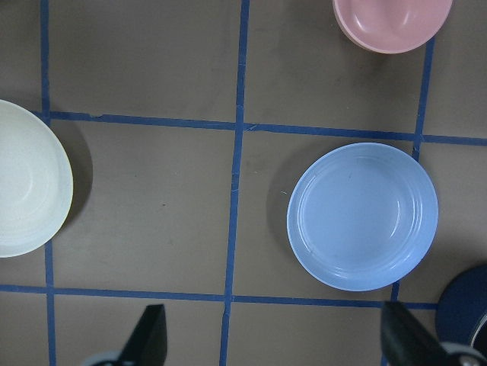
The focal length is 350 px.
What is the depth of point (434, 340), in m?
0.116
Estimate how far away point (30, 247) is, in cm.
45.2
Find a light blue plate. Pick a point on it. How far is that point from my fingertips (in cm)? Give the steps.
Where the fingertips would meet: pixel (271, 313), depth: about 16.0 cm
Light blue plate: pixel (363, 216), depth: about 48.3 cm
Forward = object depth - fingertip depth = 48.3 - 16.0 = 32.3 cm
Right of the fingertips: about 14.7 cm
Down from the fingertips: about -1.0 cm
Distance = sqrt(forward^2 + right^2 + down^2) = sqrt(32.3^2 + 14.7^2 + (-1.0)^2) = 35.5 cm
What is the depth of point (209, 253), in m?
0.487
